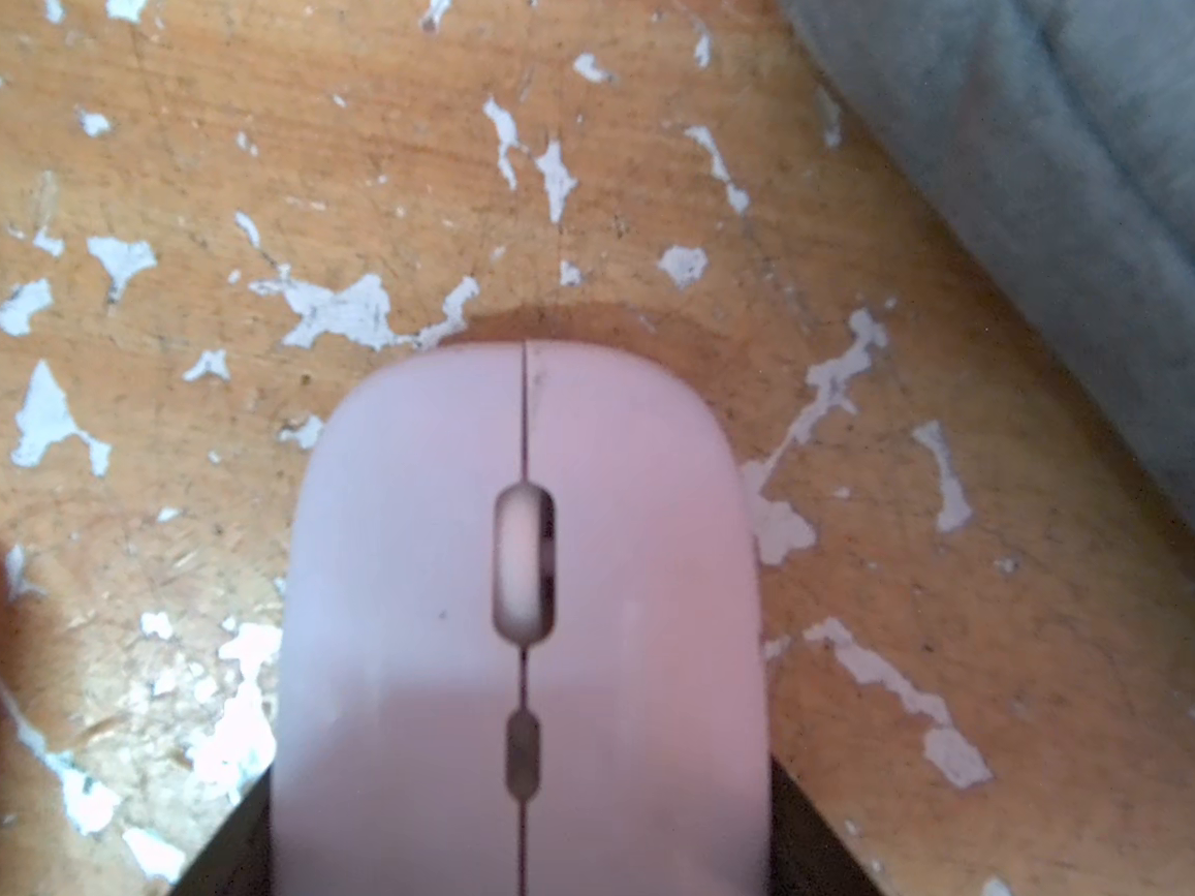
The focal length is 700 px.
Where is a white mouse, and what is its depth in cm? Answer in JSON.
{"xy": [522, 770], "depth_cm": 6.8}
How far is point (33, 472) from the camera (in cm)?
10.0
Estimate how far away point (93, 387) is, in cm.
10.0
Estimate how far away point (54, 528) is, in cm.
9.9
